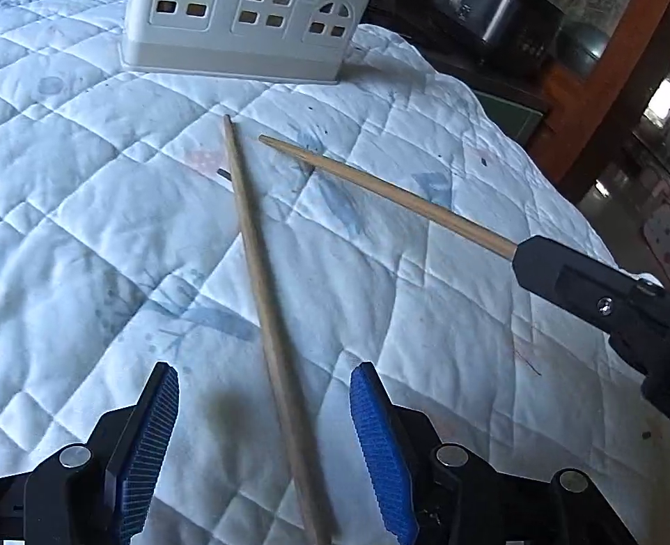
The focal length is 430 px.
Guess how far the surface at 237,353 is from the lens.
That's 15.4 centimeters.
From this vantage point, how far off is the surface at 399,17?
It's roughly 85.3 centimeters from the lens.
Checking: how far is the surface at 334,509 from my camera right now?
I'd estimate 13.0 centimeters.
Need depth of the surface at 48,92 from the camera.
21.3 centimeters or so.
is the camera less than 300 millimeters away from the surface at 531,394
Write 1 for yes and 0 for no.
1
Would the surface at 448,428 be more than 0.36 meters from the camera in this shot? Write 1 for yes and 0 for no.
0
